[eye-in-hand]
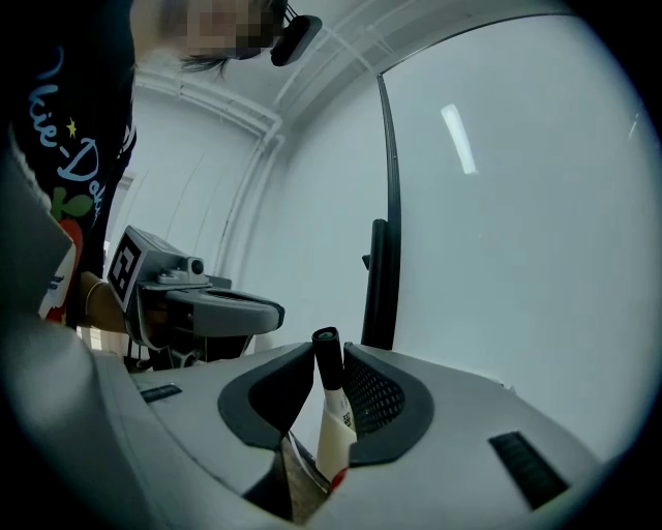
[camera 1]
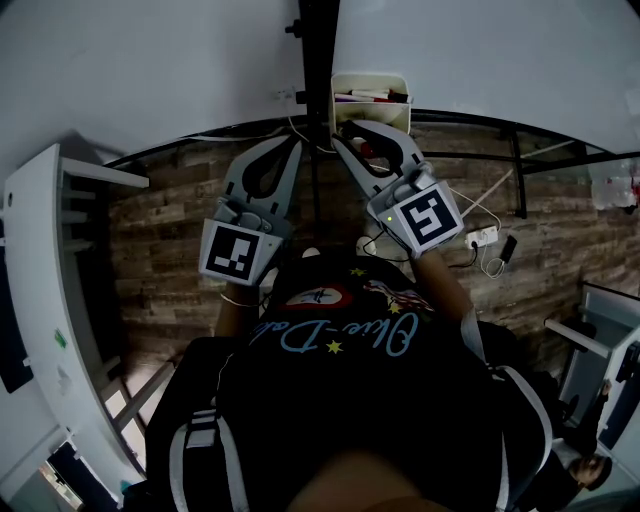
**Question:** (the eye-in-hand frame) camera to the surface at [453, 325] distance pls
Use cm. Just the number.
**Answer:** 12.4

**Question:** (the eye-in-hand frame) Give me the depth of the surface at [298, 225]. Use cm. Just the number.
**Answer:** 107.8

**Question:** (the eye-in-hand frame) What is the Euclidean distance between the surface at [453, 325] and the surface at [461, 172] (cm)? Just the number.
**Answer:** 17.2

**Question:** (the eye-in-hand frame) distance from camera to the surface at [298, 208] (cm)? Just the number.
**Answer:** 115.1

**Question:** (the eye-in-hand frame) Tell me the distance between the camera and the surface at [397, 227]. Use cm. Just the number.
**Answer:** 19.5

